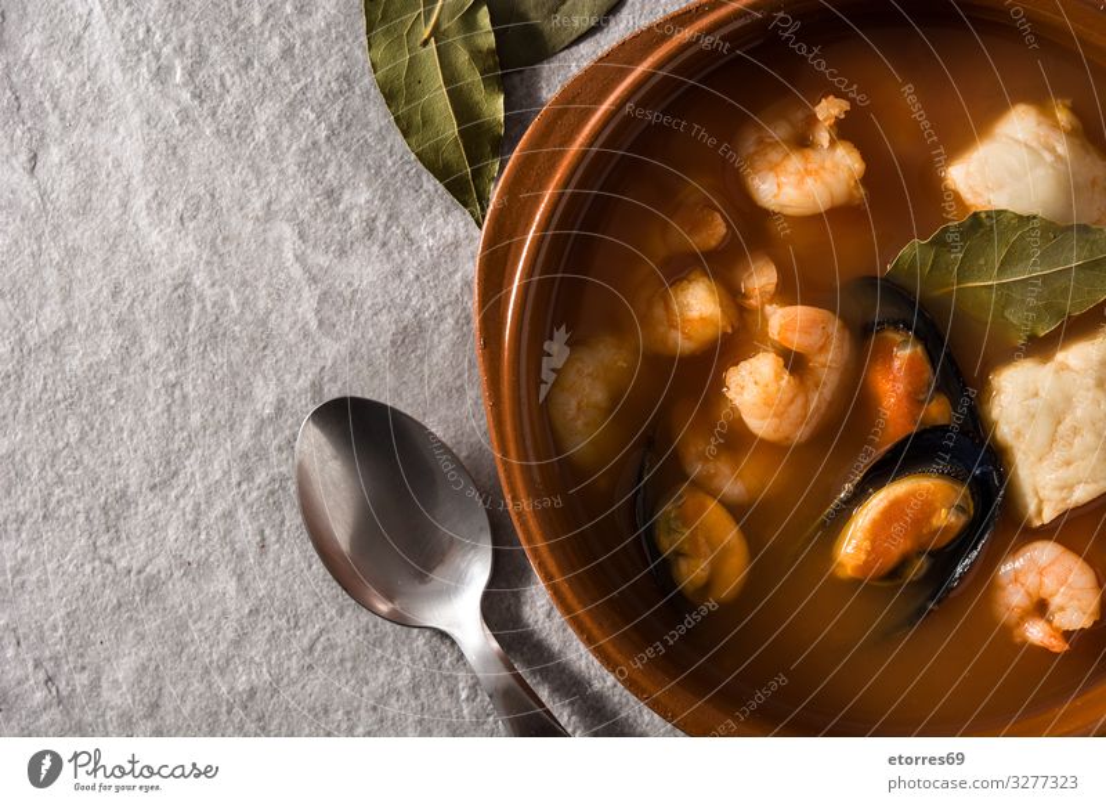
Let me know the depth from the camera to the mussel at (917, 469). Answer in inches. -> It's about 12 inches away.
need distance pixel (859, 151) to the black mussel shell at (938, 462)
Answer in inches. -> Roughly 3 inches.
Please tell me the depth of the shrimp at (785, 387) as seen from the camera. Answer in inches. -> Estimated at 12 inches.
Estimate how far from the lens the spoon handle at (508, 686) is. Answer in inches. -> That's 13 inches.
